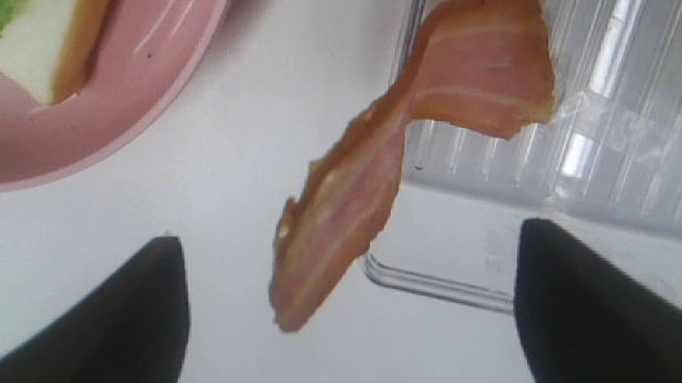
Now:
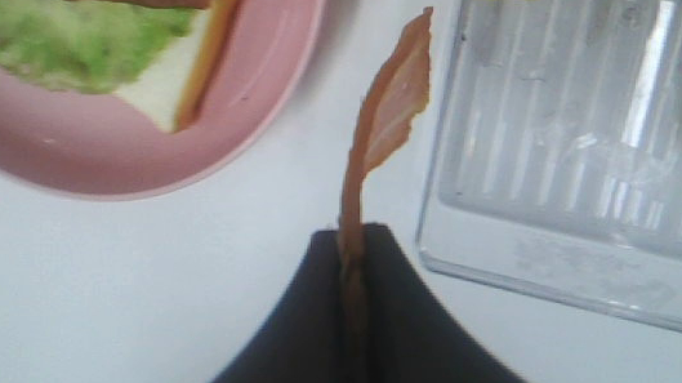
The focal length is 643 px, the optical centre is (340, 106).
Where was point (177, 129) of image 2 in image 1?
[59, 98]
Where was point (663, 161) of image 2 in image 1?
[666, 127]
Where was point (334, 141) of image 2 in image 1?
[269, 105]
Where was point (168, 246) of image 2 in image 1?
[72, 230]
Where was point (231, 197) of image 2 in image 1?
[145, 173]
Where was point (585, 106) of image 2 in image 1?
[579, 61]
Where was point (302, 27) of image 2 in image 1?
out of view
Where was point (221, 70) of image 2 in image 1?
[118, 17]
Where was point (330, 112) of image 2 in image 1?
[263, 70]
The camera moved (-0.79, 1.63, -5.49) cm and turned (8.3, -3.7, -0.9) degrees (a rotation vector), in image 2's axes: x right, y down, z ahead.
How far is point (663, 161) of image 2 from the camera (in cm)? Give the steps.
In image 1: (666, 127)
Lens distortion: small
With the camera's turn undone = (666, 127) rotated by (-8.3, 3.7, 0.9) degrees = (725, 230)
Parallax in y = 230 - 161 = 69 px
Pixels from centre = 230 - 106 = 124 px
Depth = (focal length · move down - pixels from centre · move ahead) / parallax = (643 · 1.63 - 124 · (-5.49)) / 69 = (1048.09 - (-680.76)) / 69 = 1728.85 / 69 = 25.1 cm
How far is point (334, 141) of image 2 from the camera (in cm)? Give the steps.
In image 1: (269, 105)
Lens distortion: small
With the camera's turn undone = (269, 105) rotated by (-8.3, 3.7, 0.9) degrees = (310, 198)
Parallax in y = 198 - 141 = 57 px
Pixels from centre = 198 - 106 = 92 px
Depth = (focal length · move down - pixels from centre · move ahead) / parallax = (643 · 1.63 - 92 · (-5.49)) / 57 = (1048.09 - (-505.08)) / 57 = 1553.17 / 57 = 27.2 cm
